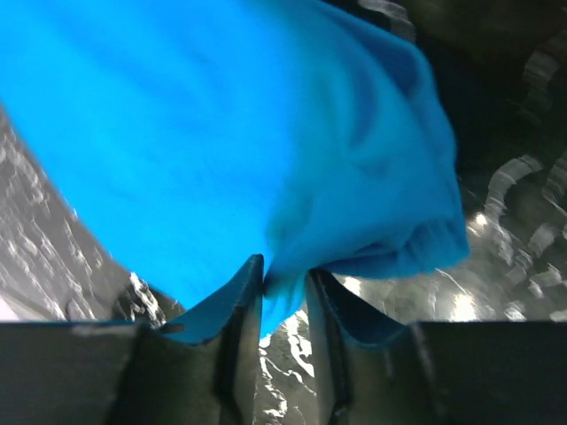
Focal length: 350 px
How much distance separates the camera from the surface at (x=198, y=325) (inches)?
~3.0 in
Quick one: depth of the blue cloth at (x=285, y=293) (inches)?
~5.9 in
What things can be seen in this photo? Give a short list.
Gripper fingers, fabric, dark marbled surface
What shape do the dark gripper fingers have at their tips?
Narrow and tapered
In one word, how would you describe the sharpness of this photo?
Blurry
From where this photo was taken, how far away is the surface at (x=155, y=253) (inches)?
~8.3 in
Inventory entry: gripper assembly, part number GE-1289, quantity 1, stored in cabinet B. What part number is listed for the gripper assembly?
GE-1289
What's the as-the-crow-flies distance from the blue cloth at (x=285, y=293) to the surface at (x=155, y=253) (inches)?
~4.0 in
